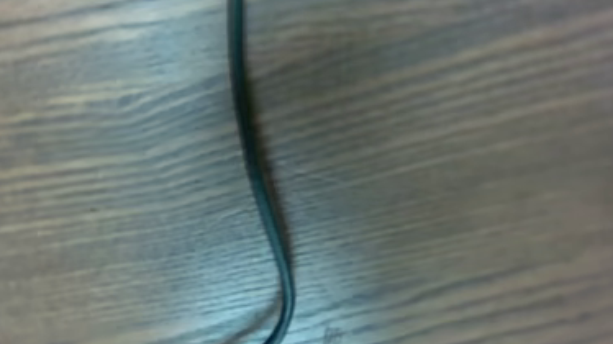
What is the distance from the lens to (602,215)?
198 millimetres

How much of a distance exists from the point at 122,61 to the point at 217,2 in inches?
1.43

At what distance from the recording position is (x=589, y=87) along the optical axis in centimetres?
18.3

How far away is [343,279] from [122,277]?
8.4 centimetres

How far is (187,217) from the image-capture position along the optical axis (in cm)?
18.8

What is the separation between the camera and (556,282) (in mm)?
206

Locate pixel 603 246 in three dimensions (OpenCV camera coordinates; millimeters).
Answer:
(105, 27, 202)

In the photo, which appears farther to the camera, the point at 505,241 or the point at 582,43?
the point at 505,241

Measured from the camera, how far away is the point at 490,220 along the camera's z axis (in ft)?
0.642

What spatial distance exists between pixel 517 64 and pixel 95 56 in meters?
0.135

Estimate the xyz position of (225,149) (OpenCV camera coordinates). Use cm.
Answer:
(-2.8, -0.7, 18.1)

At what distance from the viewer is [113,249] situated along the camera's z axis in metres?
0.191

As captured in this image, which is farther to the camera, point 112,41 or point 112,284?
point 112,284

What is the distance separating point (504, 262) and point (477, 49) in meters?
0.078

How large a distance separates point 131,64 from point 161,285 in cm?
8.3

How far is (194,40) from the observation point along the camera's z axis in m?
0.169

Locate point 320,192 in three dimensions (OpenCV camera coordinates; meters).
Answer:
(0.004, 0.007, 0.188)

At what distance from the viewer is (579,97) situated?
18.3 cm

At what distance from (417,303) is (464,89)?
81mm

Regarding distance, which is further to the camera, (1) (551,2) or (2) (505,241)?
(2) (505,241)

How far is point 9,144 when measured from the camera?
17.5cm
